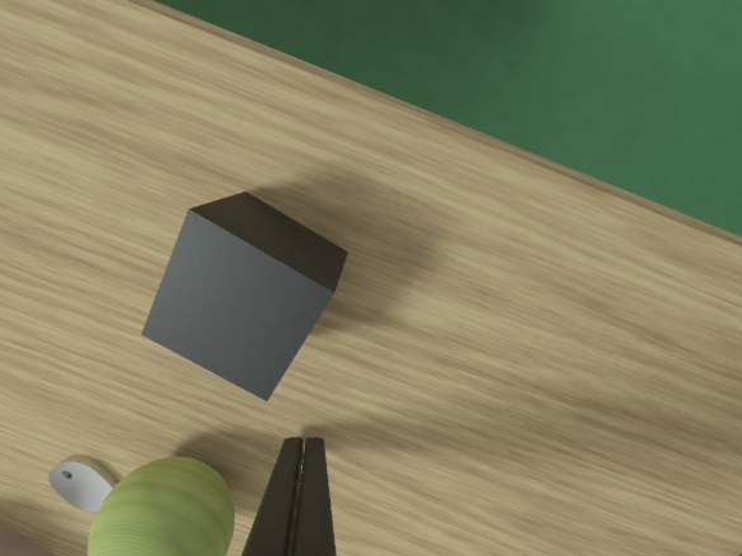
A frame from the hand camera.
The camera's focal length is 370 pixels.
[request] How far left/right must the TCP travel to sit in line with the ball? (Unit: cm)
[reply] left by 3.5
[request] How much should the hand move up or down, in its own frame, to line up with the ball? (Unit: cm)
[reply] down by 0.7
[request] the cube located at (244, 291) less than 4 cm from the end effector fingertips
Write 1 for yes and 0 for no.
[reply] 0
[request] Hey, is the key within 4.5 cm of your fingertips right now? Write 1 for yes and 0 for no.
[reply] 0
[request] Quick one: fingertip distance to point (62, 446)? (Unit: cm) Just the number.
[reply] 9.1
[request] How much does the wrist need to advance for the fingertips to be even with point (113, 478)? (Unit: cm) Just the number.
[reply] 1.0
[request] Robot: what's my move to point (222, 454) in my own frame, on all axes? (Unit: cm)
[reply] left by 2.9 / down by 1.0 / forward by 0.6
[request] How should I move, left or right, to get my gripper in line with point (113, 478)?
[reply] left
